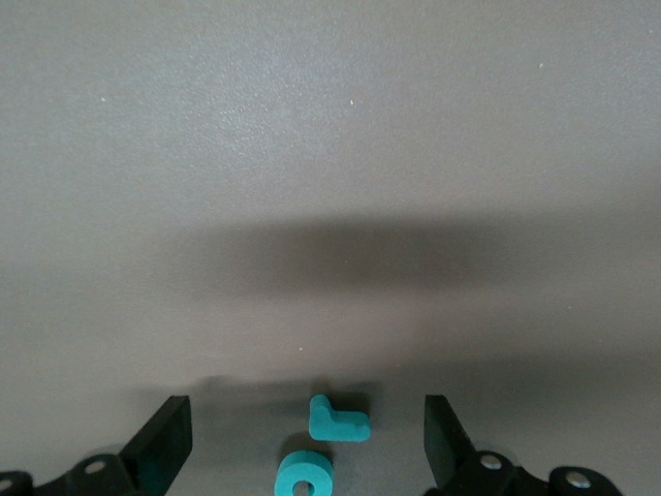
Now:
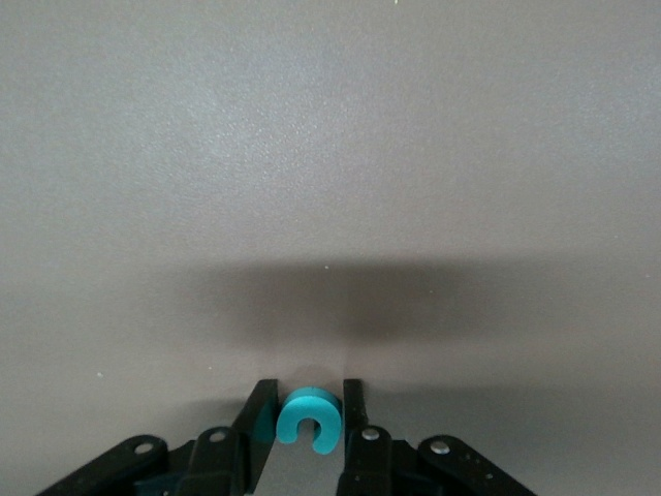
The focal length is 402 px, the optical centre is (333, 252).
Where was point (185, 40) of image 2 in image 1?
[154, 153]
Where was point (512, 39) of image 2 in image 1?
[464, 132]
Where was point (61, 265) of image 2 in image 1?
[61, 357]
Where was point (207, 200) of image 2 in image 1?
[186, 296]
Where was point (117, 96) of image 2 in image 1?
[96, 207]
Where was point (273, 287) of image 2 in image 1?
[252, 368]
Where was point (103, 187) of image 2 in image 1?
[92, 289]
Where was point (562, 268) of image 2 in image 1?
[517, 337]
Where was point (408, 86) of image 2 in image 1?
[366, 182]
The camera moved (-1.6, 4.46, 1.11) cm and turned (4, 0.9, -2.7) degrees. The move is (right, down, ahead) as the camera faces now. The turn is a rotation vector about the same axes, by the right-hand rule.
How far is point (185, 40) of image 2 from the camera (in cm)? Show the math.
In image 1: (154, 153)
Lens distortion: small
Corrected for the turn = (154, 153) rotated by (-4, -0.9, 2.7) degrees = (153, 173)
Disparity in y = 173 − 40 = 133 px
Pixels from centre = 173 − 252 = -79 px
Depth = (focal length × move down − pixels from centre × move ahead) ÷ disparity = (402 × 4.46 − (-79) × 1.11) ÷ 133 = (1792.92 − (-87.69)) ÷ 133 = 1880.61 ÷ 133 = 14.1 cm
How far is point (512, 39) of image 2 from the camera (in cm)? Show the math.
In image 1: (464, 132)
Lens distortion: small
Corrected for the turn = (464, 132) rotated by (-4, -0.9, 2.7) degrees = (460, 168)
Disparity in y = 168 − 39 = 129 px
Pixels from centre = 168 − 252 = -84 px
Depth = (focal length × move down − pixels from centre × move ahead) ÷ disparity = (402 × 4.46 − (-84) × 1.11) ÷ 129 = (1792.92 − (-93.24)) ÷ 129 = 1886.16 ÷ 129 = 14.6 cm
